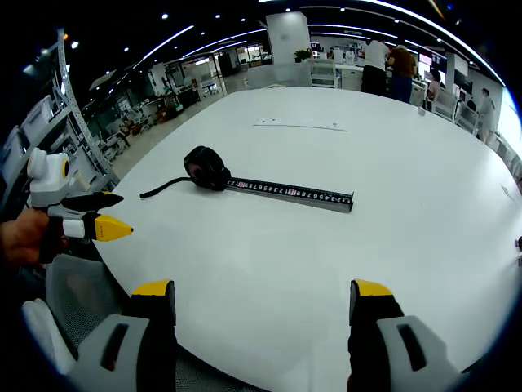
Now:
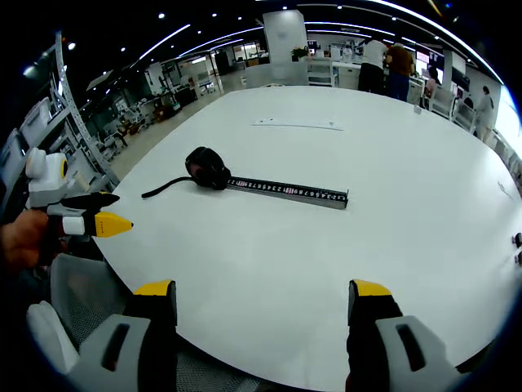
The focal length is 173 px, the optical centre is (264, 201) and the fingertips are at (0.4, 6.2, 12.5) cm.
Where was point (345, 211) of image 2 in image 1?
[349, 214]
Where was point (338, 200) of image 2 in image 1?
[342, 203]
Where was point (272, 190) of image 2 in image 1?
[273, 192]
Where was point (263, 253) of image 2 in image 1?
[262, 257]
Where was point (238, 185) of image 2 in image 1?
[238, 186]
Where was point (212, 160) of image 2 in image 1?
[211, 160]
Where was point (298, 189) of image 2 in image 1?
[300, 191]
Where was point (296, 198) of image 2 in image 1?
[298, 200]
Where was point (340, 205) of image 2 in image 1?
[344, 207]
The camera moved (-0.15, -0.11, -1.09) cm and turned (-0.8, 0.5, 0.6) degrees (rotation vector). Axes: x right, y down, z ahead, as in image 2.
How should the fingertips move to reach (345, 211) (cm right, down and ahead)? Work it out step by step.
Match in image 1: (349, 214)
Lens distortion: small
Without the rotation = (349, 214) rotated by (0.8, -0.5, -0.6) degrees = (347, 211)
Parallax in x = 347 - 345 = 2 px, too small to triangulate
Estimated depth ≈ 27.1 cm
Right of the camera ≈ 13.8 cm
Down from the camera ≈ 1.7 cm
From the fingertips = (right, down, depth) - fingertips = (13.8, 1.7, 27.1) - (0.4, 6.2, 12.5) = (13.4, -4.5, 14.6) cm
Between the fingers? no
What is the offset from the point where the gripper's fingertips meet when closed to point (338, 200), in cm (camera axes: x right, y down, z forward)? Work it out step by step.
Match in image 1: (342, 203)
Lens distortion: small
Without the rotation = (342, 203) rotated by (0.8, -0.5, -0.6) degrees = (340, 200)
Parallax in x = 340 - 338 = 2 px, too small to triangulate
Estimated depth ≈ 27.1 cm
Right of the camera ≈ 12.4 cm
Down from the camera ≈ -0.2 cm
From the fingertips = (right, down, depth) - fingertips = (12.4, -0.2, 27.1) - (0.4, 6.2, 12.5) = (12.0, -6.4, 14.6) cm
Between the fingers? no
